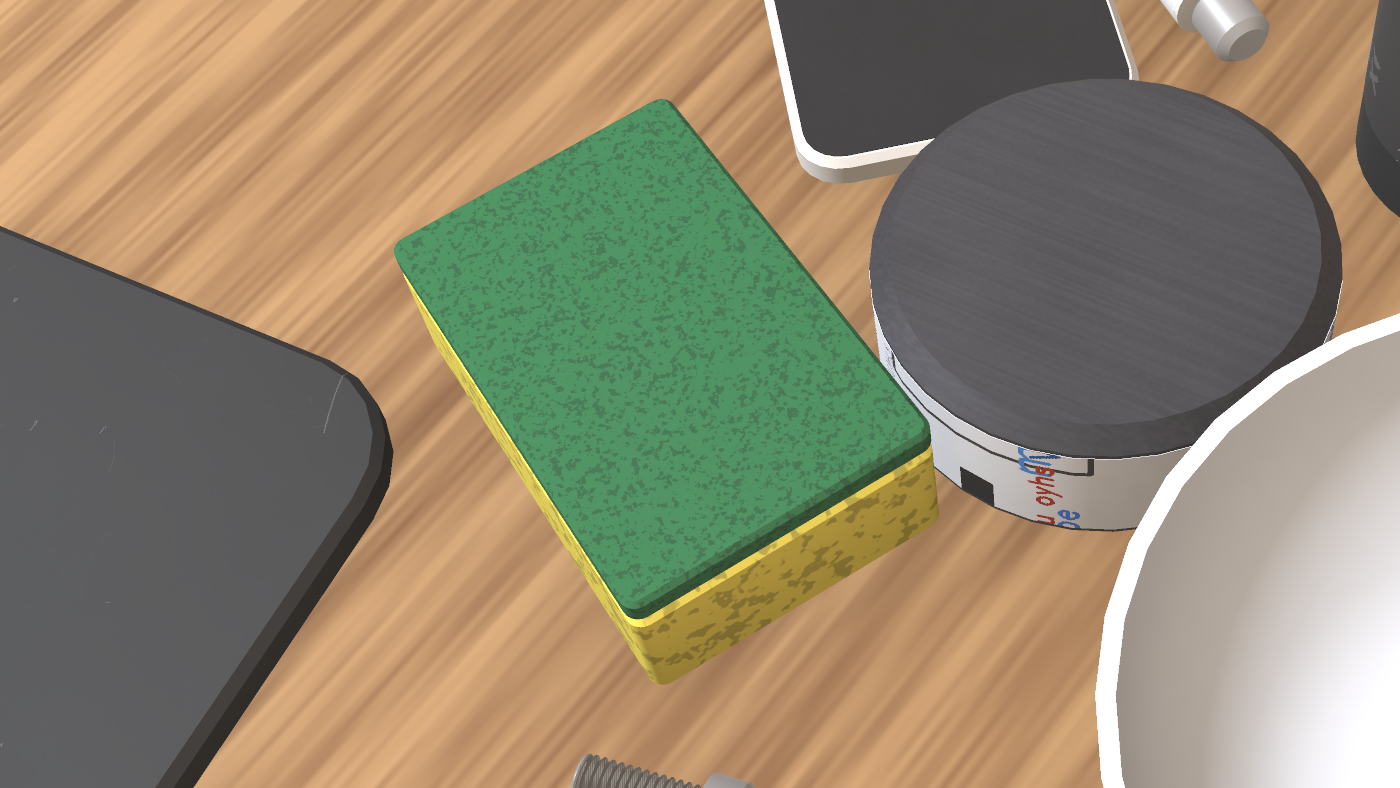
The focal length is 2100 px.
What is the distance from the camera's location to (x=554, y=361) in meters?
0.386

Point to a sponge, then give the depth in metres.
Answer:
[672, 387], 0.380 metres

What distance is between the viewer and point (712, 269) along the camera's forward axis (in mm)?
392

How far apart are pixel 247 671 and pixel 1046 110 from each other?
183mm

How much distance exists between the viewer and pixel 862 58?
448mm

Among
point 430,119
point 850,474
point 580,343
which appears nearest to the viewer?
point 850,474

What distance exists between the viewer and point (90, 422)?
42.4 centimetres

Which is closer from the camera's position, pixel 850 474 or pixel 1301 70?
pixel 850 474

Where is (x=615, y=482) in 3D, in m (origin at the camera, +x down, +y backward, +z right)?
(0.016, -0.371, -0.015)

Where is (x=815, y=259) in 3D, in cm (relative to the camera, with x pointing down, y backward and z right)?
(-2.8, -43.2, 2.4)

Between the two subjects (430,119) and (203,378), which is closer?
(203,378)

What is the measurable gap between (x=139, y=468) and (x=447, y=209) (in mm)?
87

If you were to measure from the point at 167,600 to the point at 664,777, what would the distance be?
105 mm

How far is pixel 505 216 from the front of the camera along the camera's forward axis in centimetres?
40.7

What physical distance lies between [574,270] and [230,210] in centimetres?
10.5

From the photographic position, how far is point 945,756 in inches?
14.57

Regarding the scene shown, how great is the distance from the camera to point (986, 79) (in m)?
0.440

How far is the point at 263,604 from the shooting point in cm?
39.6
